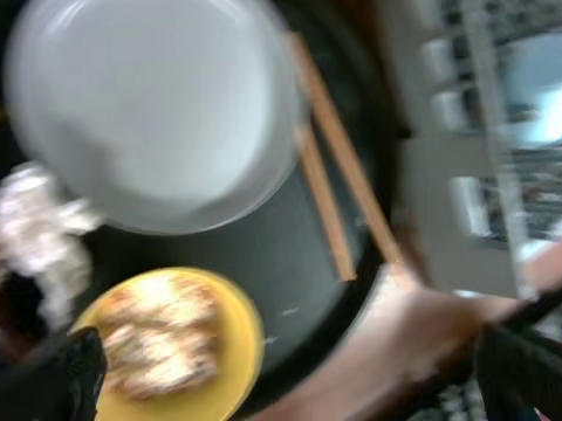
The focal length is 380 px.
As seen in the photo, from the plate at pixel column 145, row 112 the gripper is off to the right.
Increasing the gripper's distance from the white tissue requires a lateral move to the right.
Toward the white tissue, the plate at pixel column 145, row 112 must move in the image in this vertical direction: down.
